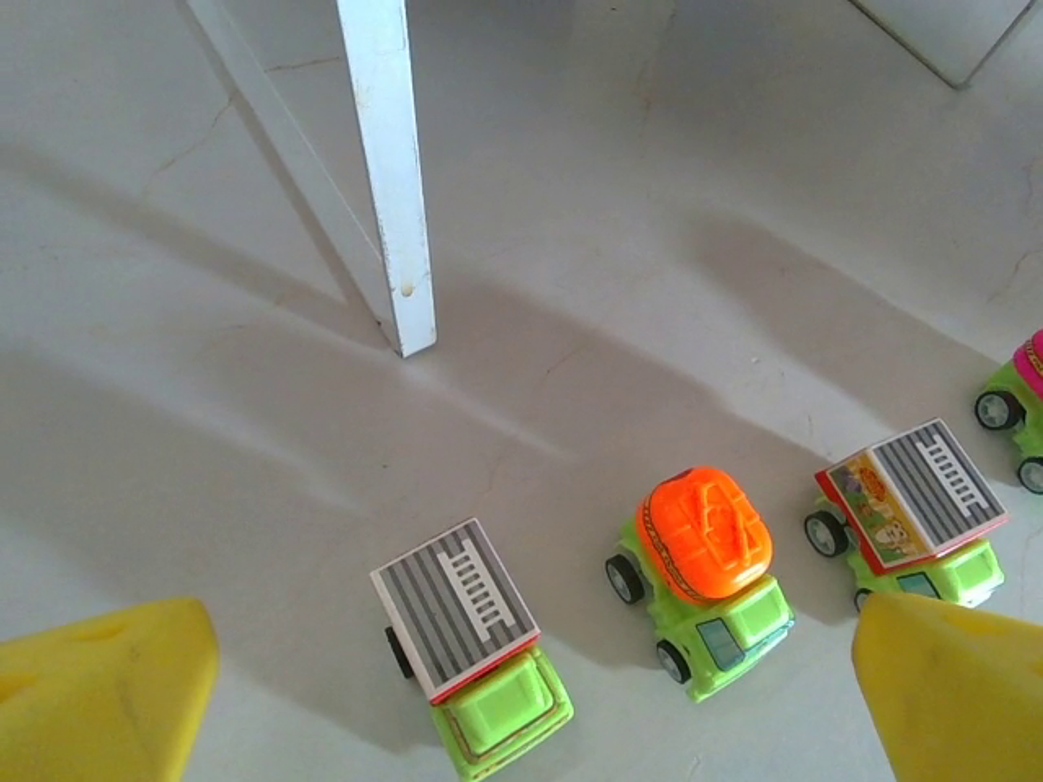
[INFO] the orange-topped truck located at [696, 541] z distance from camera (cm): 14
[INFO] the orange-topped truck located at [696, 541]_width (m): 0.04
